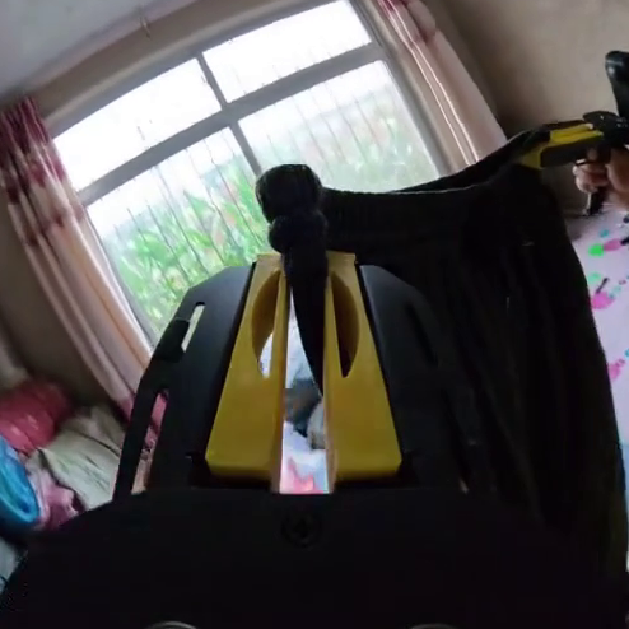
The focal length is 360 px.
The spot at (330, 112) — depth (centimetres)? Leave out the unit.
162.7
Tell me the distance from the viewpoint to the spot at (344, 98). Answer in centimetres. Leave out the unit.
162.3
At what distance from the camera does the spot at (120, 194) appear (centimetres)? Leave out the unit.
149.2
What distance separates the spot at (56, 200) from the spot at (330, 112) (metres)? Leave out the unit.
1.367
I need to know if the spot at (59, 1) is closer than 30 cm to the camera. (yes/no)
no
